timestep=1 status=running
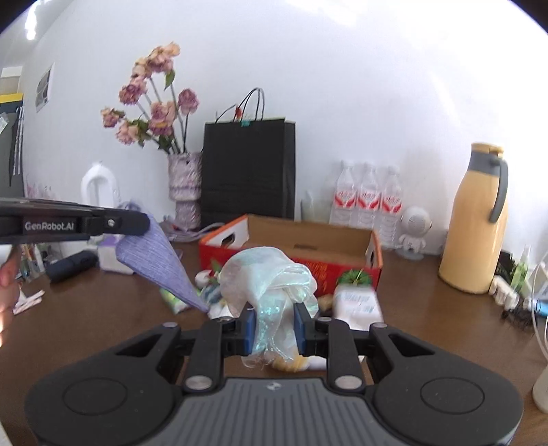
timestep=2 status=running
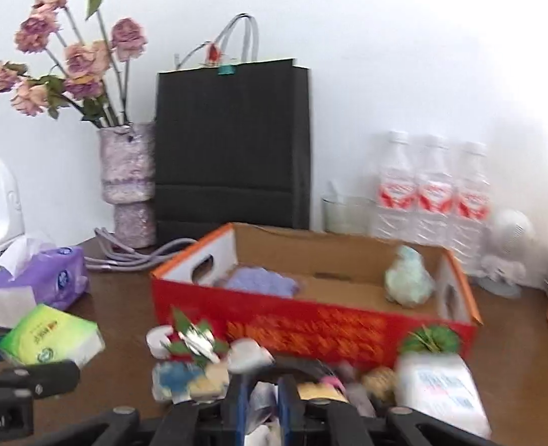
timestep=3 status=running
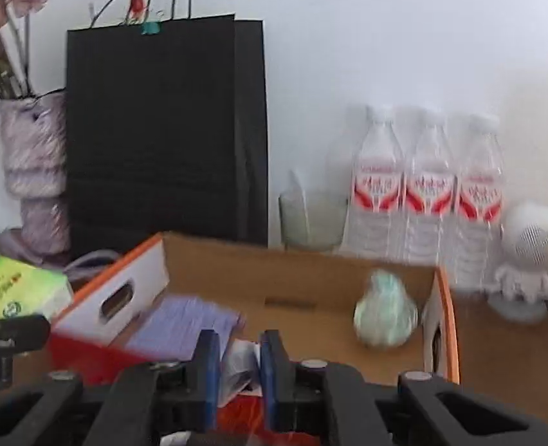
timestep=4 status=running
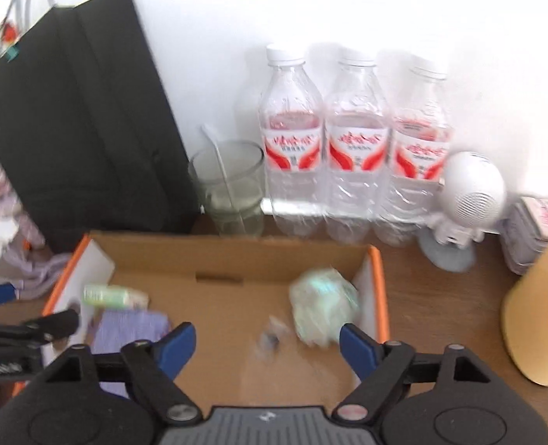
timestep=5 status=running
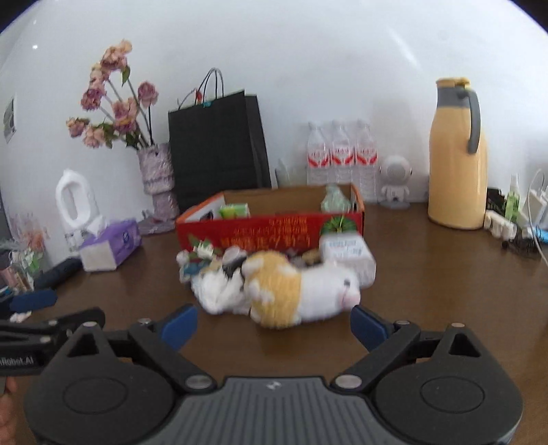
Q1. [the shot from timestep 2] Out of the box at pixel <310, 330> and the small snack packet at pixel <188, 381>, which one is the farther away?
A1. The box.

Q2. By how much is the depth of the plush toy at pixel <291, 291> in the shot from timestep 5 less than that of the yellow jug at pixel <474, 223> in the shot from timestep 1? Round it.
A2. 6 inches.

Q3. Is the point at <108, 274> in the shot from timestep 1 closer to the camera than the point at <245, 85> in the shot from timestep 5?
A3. Yep.

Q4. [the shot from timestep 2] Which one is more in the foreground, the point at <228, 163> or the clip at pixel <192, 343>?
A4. The clip at pixel <192, 343>.

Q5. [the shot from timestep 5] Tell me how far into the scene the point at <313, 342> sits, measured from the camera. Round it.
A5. Approximately 9 inches.

